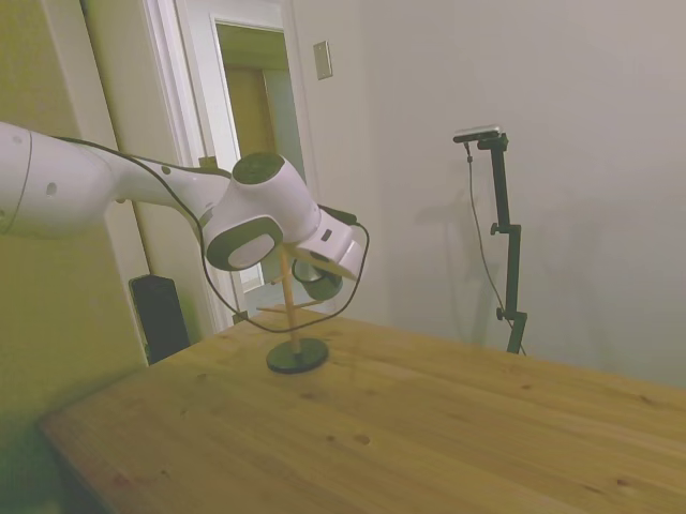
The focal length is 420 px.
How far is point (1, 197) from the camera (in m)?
0.384
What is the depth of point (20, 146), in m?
0.393
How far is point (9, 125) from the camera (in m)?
0.400
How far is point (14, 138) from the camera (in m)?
0.393
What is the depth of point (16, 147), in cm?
39.0
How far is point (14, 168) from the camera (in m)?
0.385
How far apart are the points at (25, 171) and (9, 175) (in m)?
0.013
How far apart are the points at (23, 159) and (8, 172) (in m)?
0.019
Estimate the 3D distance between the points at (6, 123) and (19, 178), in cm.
6.1
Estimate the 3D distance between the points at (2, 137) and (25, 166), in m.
0.031
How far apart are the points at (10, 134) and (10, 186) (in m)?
0.051
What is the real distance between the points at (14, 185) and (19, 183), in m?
0.005
